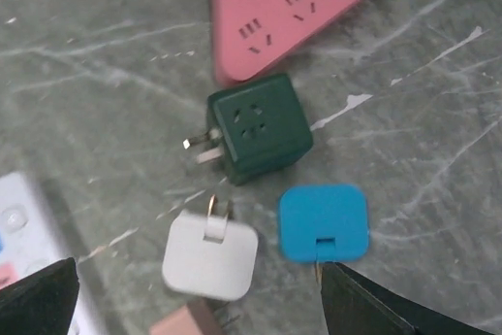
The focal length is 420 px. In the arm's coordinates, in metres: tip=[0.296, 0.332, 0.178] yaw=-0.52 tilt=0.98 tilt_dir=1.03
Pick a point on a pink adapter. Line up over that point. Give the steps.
Pink adapter: pixel (266, 17)
Spot straight below the gripper: (204, 267)
Error right in the picture: about 0.045 m
Error up in the picture: about 0.178 m
Picture right, in the arm's axes = (cos(yaw), sin(yaw)) = (cos(-0.52), sin(-0.52)) = (0.868, -0.497)
Picture up, in the arm's axes = (-sin(yaw), cos(yaw)) = (0.497, 0.868)
Move = error right * picture right + error up * picture up = 0.045 * (0.868, -0.497) + 0.178 * (0.497, 0.868) = (0.128, 0.132) m
New position = tip + move = (0.296, 0.332) + (0.128, 0.132) = (0.424, 0.464) m
Length of the move = sqrt(0.128^2 + 0.132^2) = 0.184 m
Already lined up (within 0.02 m)? 0.184 >= 0.02, so no
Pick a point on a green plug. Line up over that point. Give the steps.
Green plug: pixel (258, 136)
Spot straight below the gripper: (204, 267)
Error right in the picture: about 0.034 m
Error up in the picture: about 0.083 m
Picture right, in the arm's axes = (cos(yaw), sin(yaw)) = (cos(-0.52), sin(-0.52)) = (0.868, -0.497)
Picture up, in the arm's axes = (-sin(yaw), cos(yaw)) = (0.497, 0.868)
Move = error right * picture right + error up * picture up = 0.034 * (0.868, -0.497) + 0.083 * (0.497, 0.868) = (0.071, 0.055) m
New position = tip + move = (0.296, 0.332) + (0.071, 0.055) = (0.367, 0.387) m
Length of the move = sqrt(0.071^2 + 0.055^2) = 0.090 m
Already lined up (within 0.02 m)? 0.090 >= 0.02, so no
